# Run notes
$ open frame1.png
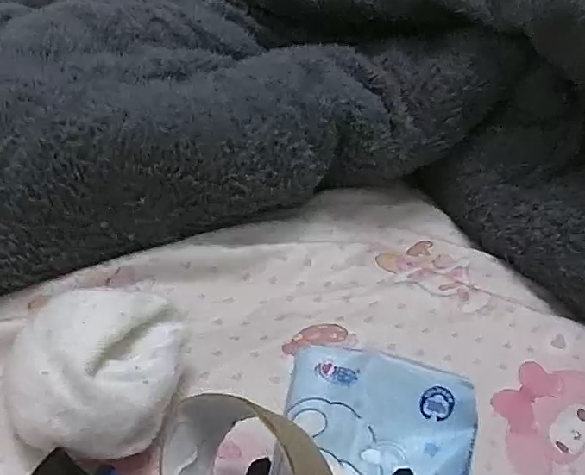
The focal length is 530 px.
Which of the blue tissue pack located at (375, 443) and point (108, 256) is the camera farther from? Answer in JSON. {"value": "point (108, 256)"}
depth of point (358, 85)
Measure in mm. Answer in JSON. {"value_mm": 278}
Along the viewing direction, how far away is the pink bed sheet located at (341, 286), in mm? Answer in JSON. {"value_mm": 244}
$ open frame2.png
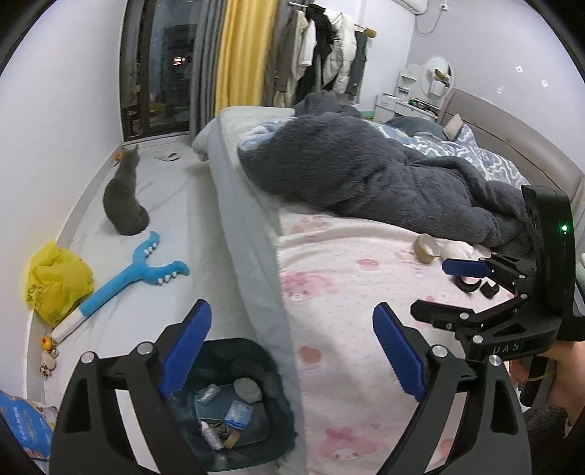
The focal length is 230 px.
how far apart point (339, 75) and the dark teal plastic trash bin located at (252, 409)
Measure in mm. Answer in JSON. {"value_mm": 2307}
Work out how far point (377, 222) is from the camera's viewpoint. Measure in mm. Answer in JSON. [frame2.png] {"value_mm": 333}
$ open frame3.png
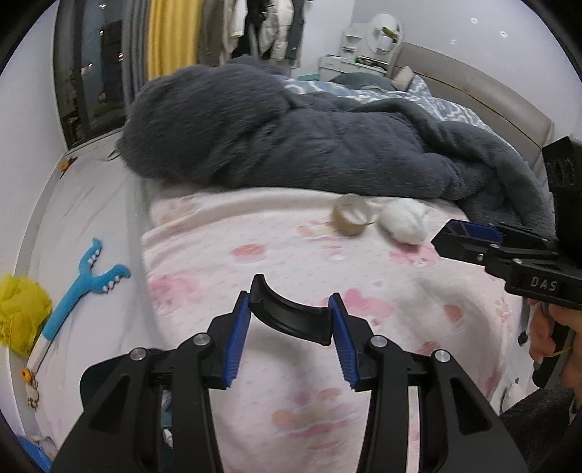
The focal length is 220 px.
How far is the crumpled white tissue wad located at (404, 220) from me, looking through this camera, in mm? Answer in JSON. {"value_mm": 231}
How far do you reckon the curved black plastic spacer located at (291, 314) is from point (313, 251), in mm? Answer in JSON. {"value_mm": 100}
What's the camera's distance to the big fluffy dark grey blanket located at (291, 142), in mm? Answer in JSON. {"value_mm": 255}
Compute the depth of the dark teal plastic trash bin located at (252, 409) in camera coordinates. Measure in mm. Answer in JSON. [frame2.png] {"value_mm": 450}
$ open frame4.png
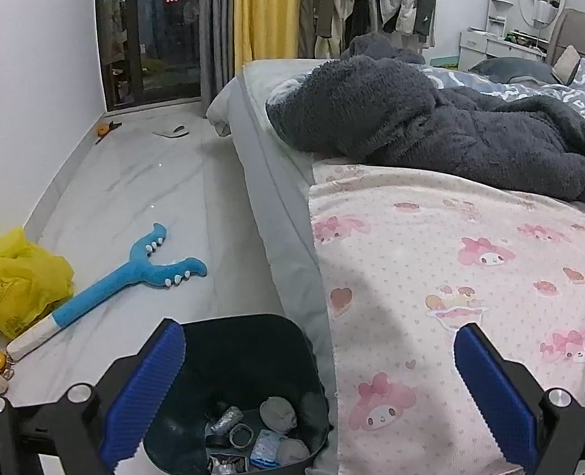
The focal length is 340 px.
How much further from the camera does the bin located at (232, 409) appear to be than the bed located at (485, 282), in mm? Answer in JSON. {"value_mm": 307}
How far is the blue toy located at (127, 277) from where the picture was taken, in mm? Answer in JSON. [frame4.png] {"value_mm": 864}
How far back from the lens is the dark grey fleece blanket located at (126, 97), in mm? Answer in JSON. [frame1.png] {"value_mm": 222}
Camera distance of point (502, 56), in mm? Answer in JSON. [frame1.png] {"value_mm": 264}
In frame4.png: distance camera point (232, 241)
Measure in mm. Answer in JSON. {"value_mm": 1041}
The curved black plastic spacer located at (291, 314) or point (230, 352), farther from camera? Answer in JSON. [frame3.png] {"value": "curved black plastic spacer located at (291, 314)"}
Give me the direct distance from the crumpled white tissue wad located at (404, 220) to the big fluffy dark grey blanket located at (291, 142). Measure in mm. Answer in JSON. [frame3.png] {"value_mm": 163}
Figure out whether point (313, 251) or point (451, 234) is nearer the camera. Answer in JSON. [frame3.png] {"value": "point (451, 234)"}
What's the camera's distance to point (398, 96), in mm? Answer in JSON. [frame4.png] {"value_mm": 407}
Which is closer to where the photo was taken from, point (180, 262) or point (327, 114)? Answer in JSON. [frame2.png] {"value": "point (327, 114)"}
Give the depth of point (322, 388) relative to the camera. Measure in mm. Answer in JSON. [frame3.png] {"value_mm": 129}
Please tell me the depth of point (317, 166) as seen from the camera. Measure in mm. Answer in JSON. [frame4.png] {"value_mm": 460}
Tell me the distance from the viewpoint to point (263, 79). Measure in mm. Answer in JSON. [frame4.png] {"value_mm": 947}
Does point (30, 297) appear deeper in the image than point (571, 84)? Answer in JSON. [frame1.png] {"value": false}
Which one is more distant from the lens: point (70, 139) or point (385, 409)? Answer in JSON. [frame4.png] {"value": "point (70, 139)"}
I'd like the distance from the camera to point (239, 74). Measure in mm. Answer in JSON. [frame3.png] {"value_mm": 193}
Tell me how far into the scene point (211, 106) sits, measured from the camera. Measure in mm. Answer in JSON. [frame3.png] {"value_mm": 187}
